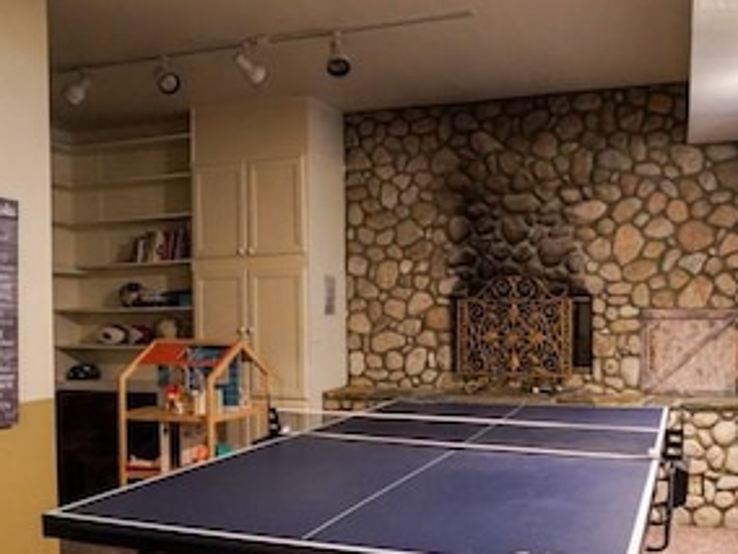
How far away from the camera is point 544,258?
4.80 m

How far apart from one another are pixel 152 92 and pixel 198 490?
3222mm

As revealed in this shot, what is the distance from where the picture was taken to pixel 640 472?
2.32m

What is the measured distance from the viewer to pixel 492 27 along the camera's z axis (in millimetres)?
3687

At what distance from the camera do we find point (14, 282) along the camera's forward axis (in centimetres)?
312

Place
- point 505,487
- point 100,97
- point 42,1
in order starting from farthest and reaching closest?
1. point 100,97
2. point 42,1
3. point 505,487

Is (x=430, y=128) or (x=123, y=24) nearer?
(x=123, y=24)

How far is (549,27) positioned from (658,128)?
1.31 metres

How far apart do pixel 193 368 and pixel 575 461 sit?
2098 mm

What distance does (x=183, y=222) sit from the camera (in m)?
5.58

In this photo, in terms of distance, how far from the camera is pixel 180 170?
5600mm

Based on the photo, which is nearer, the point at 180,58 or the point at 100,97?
the point at 180,58

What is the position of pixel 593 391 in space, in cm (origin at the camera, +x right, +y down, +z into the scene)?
(136, 69, 466)

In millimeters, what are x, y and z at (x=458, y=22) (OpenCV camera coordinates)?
(409, -1129, 3620)

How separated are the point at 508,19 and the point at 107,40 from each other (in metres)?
1.90

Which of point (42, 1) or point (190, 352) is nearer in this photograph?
point (42, 1)

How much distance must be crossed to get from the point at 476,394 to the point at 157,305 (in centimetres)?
223

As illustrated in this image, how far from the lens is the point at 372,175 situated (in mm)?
5241

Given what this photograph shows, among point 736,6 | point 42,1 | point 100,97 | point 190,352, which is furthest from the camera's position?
point 100,97

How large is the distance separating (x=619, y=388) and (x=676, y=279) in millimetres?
725

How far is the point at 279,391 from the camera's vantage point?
16.0 feet

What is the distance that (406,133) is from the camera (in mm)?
5182

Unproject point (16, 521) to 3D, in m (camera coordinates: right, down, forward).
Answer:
(-1.38, 0.96, 3.09)
